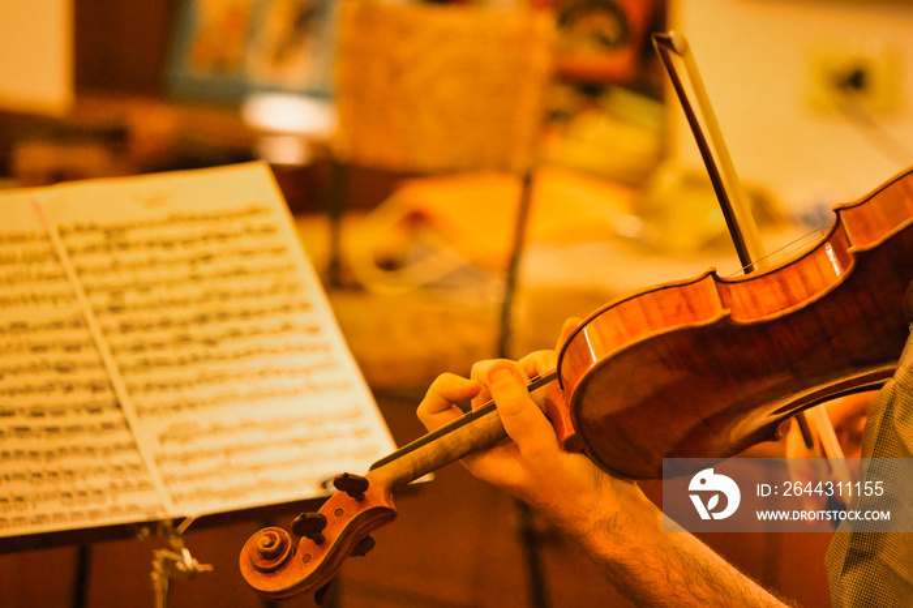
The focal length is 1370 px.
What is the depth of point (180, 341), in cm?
99.7
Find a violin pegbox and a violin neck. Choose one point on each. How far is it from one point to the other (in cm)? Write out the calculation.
Violin pegbox: at (317, 540), depth ≈ 83.3 cm
Violin neck: at (448, 442), depth ≈ 85.2 cm
Difference across the image ≈ 9.8 cm
Depth difference = 85.2 - 83.3 = 1.9 cm
Total distance = sqrt(difference across the image^2 + depth difference^2) = sqrt(9.8^2 + 1.9^2) = 10.0 cm
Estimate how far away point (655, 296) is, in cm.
80.4
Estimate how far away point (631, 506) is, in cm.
88.8
